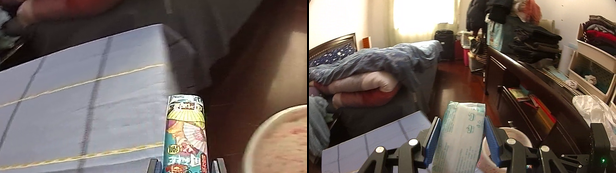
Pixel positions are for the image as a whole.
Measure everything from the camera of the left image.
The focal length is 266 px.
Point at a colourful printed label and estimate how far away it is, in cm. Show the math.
Position in the image: (187, 153)
Opposite edges: (164, 151), (207, 151)
Size in the image = 207 − 164 = 43 px
Physical size ≈ 2.0 cm
Depth = focal length × physical size / size in the image = 266 × 2.0 / 43 = 12.4 cm
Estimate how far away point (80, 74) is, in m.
0.439
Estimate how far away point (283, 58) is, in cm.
121.2
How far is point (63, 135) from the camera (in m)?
0.328
